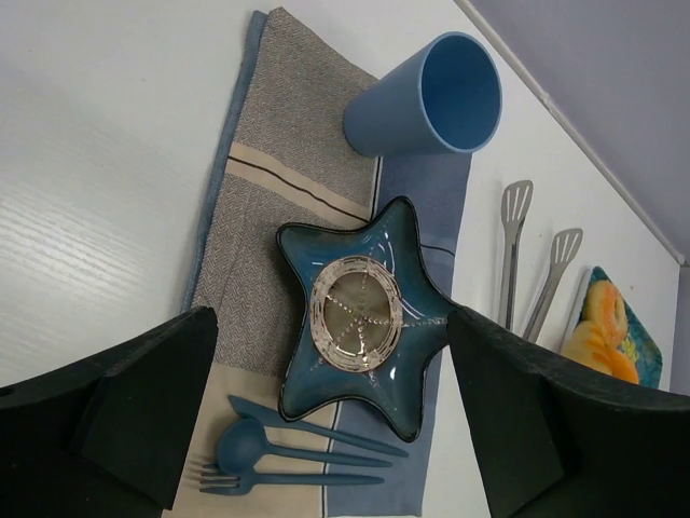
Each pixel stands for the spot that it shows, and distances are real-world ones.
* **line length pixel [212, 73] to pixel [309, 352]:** 239mm
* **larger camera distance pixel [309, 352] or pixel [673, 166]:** pixel [673, 166]
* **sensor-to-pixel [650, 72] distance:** 562mm
